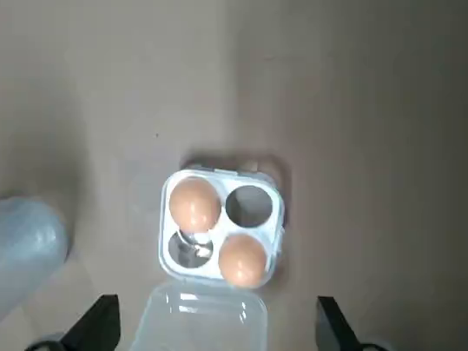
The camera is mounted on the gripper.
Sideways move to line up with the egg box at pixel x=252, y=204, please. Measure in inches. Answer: I'd say 0.7 inches to the right.
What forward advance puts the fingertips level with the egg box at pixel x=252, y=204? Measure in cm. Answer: That'd be 15.5 centimetres.
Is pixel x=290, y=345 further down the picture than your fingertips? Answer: Yes.
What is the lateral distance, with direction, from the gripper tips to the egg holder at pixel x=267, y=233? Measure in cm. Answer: Roughly 3.2 centimetres to the right for the egg holder at pixel x=267, y=233.
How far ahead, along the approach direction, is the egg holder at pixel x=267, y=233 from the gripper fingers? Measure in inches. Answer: Looks like 5.6 inches.
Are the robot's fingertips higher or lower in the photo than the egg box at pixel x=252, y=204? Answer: The robot's fingertips are lower in the photo.
